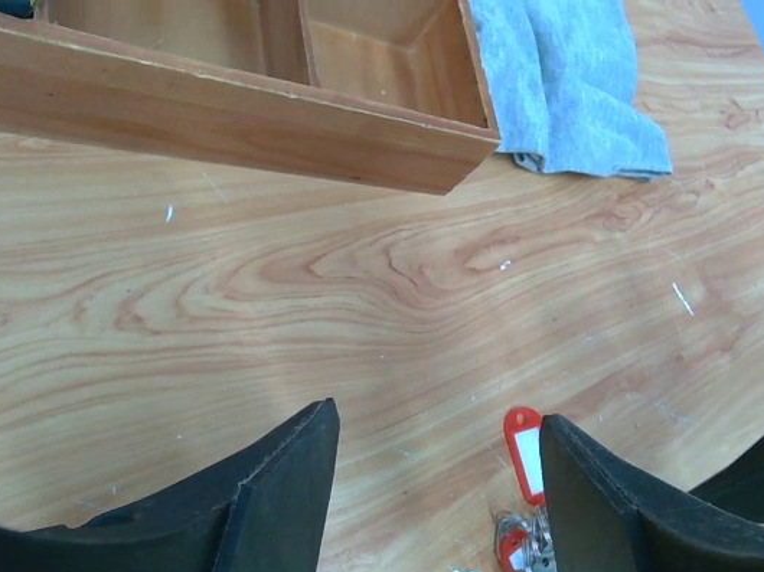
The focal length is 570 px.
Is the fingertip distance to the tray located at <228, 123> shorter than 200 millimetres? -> Yep
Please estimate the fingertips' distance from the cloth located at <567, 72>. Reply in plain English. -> The separation between the fingertips and the cloth located at <567, 72> measures 276 millimetres.
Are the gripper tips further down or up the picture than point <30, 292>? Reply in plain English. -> The gripper tips are further down in the picture.
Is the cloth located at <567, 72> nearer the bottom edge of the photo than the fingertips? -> Nope.
